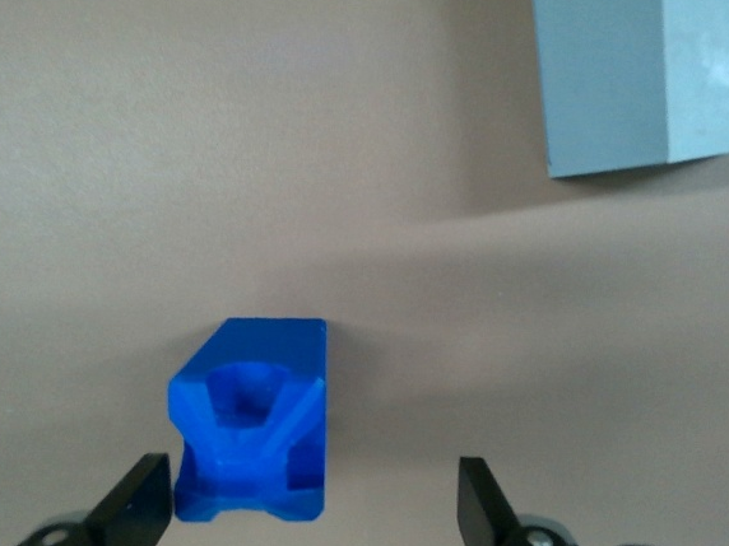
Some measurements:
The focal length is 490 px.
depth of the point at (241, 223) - 8.3 inches.
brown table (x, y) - (93, 172)
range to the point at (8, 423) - 8.4 inches.
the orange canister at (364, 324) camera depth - Not found.
